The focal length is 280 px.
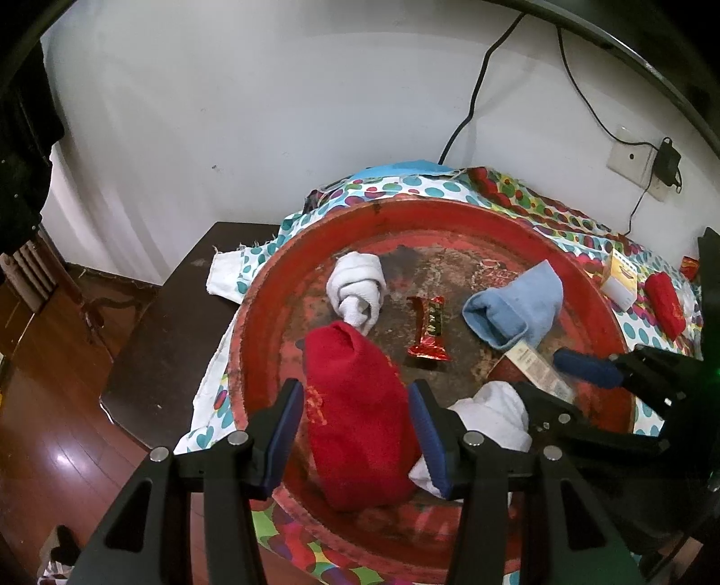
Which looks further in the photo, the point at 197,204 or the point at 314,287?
the point at 197,204

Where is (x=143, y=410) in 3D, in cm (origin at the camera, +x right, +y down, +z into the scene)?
(-31.8, 15.0, 30.6)

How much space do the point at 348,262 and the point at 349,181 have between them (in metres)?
0.195

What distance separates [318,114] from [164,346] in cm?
45.3

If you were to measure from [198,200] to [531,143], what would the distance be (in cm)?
69.8

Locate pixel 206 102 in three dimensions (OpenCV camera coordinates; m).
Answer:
(-0.283, -0.396, 0.357)

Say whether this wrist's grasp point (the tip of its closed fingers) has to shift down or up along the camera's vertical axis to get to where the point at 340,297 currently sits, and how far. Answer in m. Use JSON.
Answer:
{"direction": "up", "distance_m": 0.044}

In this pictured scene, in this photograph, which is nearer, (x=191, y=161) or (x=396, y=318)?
(x=396, y=318)

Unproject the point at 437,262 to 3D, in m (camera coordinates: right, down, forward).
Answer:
(0.083, -0.048, 0.264)

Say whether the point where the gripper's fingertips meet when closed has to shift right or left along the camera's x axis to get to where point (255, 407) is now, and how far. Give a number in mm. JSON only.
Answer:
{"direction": "left", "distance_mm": 60}

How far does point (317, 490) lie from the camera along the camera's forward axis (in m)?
0.140

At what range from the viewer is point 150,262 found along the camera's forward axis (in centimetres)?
83.5

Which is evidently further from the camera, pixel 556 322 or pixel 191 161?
pixel 191 161

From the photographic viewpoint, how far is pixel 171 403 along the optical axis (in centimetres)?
31.7

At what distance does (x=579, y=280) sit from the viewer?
0.687ft

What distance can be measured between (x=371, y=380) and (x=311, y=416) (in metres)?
0.041

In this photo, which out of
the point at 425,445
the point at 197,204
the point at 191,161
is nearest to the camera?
the point at 425,445

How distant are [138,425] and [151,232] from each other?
2.234 ft

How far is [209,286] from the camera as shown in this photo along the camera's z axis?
444 millimetres

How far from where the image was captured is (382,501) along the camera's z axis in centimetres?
12.8

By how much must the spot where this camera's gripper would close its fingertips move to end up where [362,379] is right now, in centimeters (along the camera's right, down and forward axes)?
(0.4, -0.1, 0.2)

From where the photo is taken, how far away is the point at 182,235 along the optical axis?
671 millimetres

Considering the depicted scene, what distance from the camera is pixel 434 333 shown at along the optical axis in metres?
0.191

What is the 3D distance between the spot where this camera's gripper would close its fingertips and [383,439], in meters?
0.036

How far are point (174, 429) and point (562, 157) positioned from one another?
0.703m

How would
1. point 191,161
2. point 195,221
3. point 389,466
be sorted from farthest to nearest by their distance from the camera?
point 195,221 → point 191,161 → point 389,466

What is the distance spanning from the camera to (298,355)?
203 millimetres
